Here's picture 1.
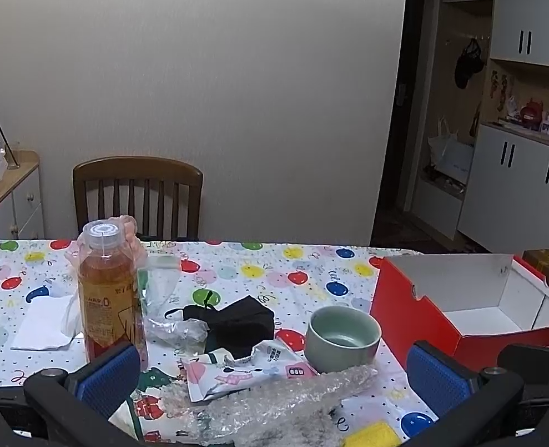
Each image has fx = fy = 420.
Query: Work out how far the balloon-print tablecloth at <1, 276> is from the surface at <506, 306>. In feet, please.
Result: 2.9
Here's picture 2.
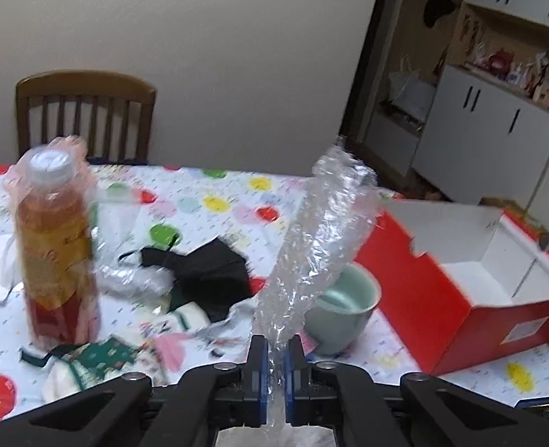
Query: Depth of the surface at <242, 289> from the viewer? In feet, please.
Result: 1.3
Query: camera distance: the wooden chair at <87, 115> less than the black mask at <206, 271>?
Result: No
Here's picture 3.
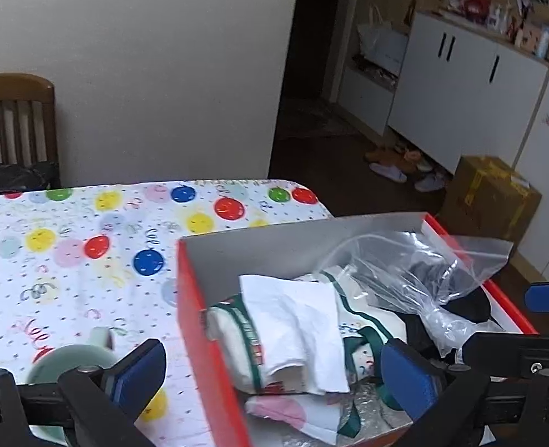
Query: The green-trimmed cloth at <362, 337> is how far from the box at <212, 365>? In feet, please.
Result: 0.4
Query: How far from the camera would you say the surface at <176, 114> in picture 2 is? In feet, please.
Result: 4.3
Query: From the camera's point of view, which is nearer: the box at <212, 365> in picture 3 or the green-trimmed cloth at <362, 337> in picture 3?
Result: box
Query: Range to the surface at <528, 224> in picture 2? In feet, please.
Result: 5.9
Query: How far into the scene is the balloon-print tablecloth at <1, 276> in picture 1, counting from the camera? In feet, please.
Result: 2.0
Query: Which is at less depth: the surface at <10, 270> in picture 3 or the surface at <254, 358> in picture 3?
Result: surface at <254, 358> in picture 3
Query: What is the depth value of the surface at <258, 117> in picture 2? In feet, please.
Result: 4.7
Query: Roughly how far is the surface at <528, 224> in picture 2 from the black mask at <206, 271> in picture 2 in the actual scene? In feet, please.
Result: 6.3
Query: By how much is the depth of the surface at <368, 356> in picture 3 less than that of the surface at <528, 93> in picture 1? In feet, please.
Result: 6.8
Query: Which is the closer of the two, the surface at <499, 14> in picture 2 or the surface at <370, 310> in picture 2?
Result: surface at <370, 310> in picture 2
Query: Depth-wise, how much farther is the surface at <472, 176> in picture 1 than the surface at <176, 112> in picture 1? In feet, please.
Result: 4.3
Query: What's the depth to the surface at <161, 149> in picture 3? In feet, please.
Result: 4.3
